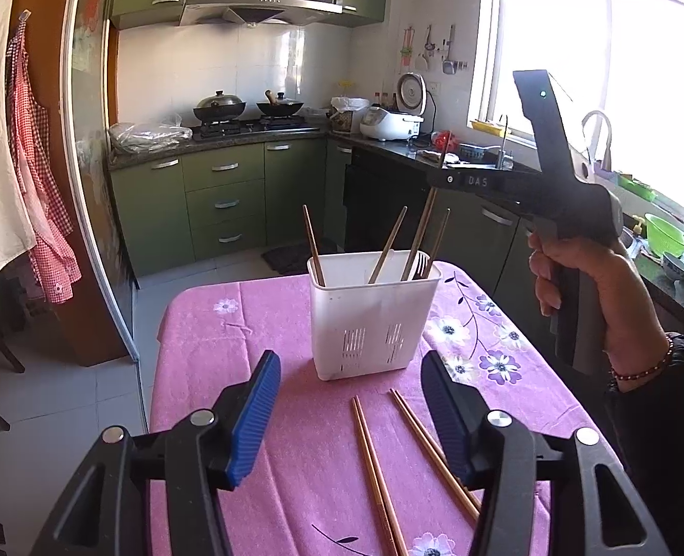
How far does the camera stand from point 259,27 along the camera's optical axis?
5.275 feet

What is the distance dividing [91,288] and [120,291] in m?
0.336

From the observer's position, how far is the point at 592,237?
0.150 metres

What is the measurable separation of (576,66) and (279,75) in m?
1.902

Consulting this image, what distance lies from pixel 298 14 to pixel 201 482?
7.252 feet

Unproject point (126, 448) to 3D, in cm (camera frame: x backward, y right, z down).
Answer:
(-6.5, -6.2, 4.9)

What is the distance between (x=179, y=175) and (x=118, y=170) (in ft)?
1.140

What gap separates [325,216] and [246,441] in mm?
2038

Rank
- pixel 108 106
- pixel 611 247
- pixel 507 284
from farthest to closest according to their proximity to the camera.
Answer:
pixel 108 106 → pixel 507 284 → pixel 611 247

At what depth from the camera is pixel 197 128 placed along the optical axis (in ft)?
5.618

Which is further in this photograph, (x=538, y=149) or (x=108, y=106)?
(x=108, y=106)

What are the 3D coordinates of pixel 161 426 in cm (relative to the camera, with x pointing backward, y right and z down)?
(-31.1, -22.4, 18.2)

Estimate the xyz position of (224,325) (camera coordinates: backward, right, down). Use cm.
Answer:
(-47.4, -18.8, 7.5)

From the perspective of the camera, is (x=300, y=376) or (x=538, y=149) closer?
(x=538, y=149)

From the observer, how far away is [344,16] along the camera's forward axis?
1.579m

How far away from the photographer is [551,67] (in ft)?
3.555

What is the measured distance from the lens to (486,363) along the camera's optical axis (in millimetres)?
436

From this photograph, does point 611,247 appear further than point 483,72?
No

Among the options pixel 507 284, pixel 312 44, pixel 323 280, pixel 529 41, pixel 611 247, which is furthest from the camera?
pixel 312 44

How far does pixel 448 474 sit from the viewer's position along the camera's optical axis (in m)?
0.286

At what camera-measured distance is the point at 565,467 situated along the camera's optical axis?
61 mm

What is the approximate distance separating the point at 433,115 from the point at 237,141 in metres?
1.159

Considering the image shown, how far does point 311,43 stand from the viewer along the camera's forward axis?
6.091 feet
